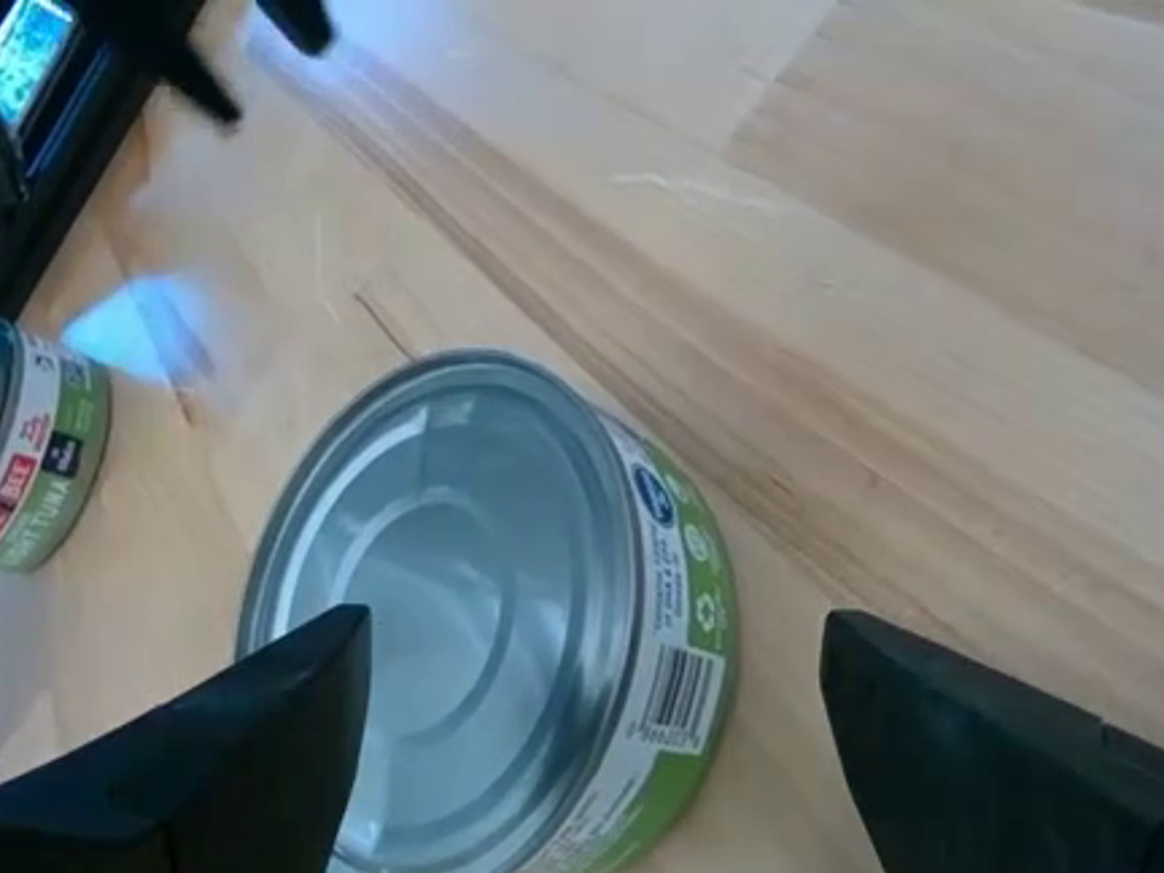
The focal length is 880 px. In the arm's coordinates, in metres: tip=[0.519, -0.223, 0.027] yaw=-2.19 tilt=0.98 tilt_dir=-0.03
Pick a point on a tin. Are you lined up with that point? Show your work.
Tin: pixel (489, 513)
Spot straight below the gripper: (614, 648)
Offset right in the image ≈ -0.020 m
Offset up in the image ≈ 0.023 m
Image right, in the arm's axes = (cos(yaw), sin(yaw)) = (cos(-2.19), sin(-2.19)) = (-0.580, -0.814)
Image up, in the arm's axes = (-sin(yaw), cos(yaw)) = (0.814, -0.580)
Move = offset right × image right + offset up × image up = -0.020 × (-0.580, -0.814) + 0.023 × (0.814, -0.580) = (0.030, 0.003) m
New position = tip + move = (0.519, -0.223) + (0.030, 0.003) = (0.549, -0.220) m
Distance to move = √(0.030² + 0.003²) = 0.030 m
Lined up (within 0.02 m)? 0.030 ≥ 0.02, so no
